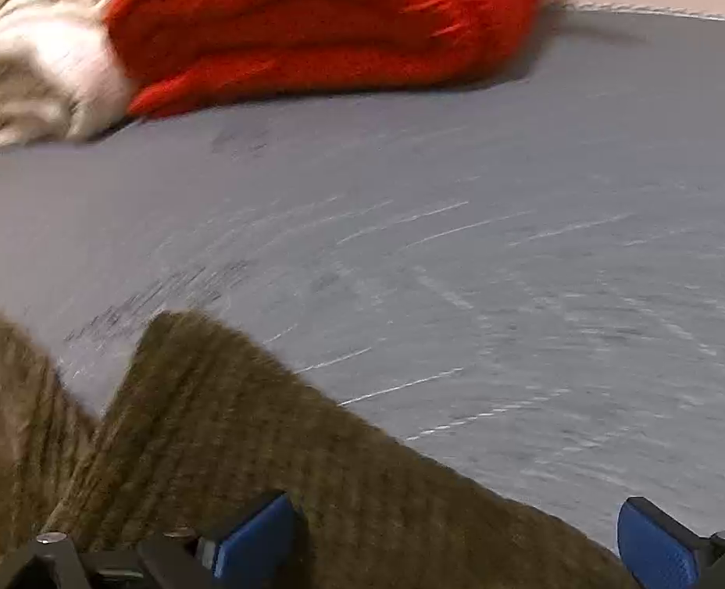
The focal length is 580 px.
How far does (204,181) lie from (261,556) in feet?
1.607

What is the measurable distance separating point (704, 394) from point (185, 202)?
444 mm

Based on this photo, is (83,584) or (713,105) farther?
(713,105)

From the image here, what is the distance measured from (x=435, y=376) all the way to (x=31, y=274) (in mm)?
411

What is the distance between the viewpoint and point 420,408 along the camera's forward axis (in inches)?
9.61

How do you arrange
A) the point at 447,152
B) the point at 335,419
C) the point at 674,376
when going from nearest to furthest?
the point at 335,419, the point at 674,376, the point at 447,152

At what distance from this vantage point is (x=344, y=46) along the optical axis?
2.166 ft

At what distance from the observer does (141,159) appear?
0.680m

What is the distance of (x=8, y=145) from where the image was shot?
108.1 centimetres

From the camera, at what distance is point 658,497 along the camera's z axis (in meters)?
0.179

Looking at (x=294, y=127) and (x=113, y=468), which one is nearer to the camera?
(x=113, y=468)

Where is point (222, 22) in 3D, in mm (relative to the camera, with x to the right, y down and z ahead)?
(-193, -356, 694)

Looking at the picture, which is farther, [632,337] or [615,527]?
[632,337]

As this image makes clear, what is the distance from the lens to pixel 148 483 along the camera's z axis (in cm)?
14.2

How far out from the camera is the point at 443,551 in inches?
5.08

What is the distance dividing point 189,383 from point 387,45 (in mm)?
567

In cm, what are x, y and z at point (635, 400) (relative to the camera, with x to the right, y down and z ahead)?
(11.1, 4.2, 21.9)

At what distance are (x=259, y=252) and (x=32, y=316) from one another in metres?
0.196

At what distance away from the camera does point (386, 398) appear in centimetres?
25.4

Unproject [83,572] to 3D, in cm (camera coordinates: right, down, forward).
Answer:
(-4.5, 4.1, 7.6)

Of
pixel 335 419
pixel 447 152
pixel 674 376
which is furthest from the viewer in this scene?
pixel 447 152

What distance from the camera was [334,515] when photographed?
138 mm

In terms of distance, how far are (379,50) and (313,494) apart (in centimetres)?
60.2
